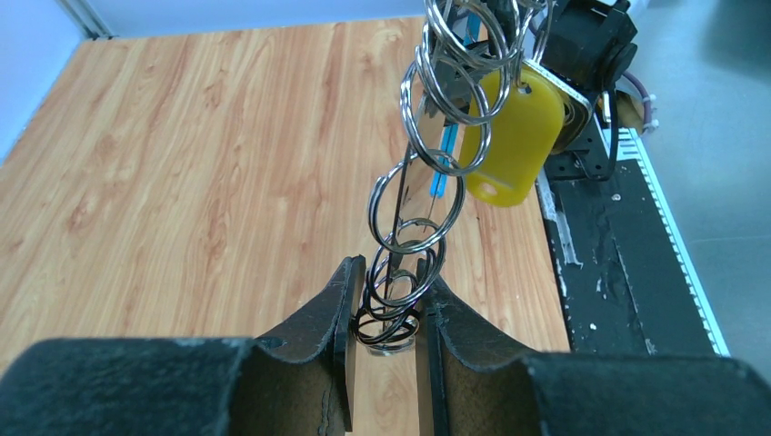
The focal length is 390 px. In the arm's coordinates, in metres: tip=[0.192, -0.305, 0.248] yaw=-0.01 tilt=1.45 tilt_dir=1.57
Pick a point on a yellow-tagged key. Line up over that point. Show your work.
Yellow-tagged key: at (525, 126)
Going straight down, the gripper lands at: (423, 381)
Error right in the picture: about 0.039 m
Error up in the picture: about -0.001 m
Picture right, in the arm's axes = (cos(yaw), sin(yaw)) = (cos(-0.01), sin(-0.01)) = (1.000, -0.010)
Picture up, in the arm's axes = (-sin(yaw), cos(yaw)) = (0.010, 1.000)
Move = error right * picture right + error up * picture up = 0.039 * (1.000, -0.010) + (-0.001) * (0.010, 1.000) = (0.039, -0.001) m
New position = tip + move = (0.192, -0.305) + (0.039, -0.001) = (0.231, -0.306) m
Distance to move = sqrt(0.039^2 + (-0.001)^2) = 0.039 m
Already lined up (within 0.02 m)? 0.039 >= 0.02, so no
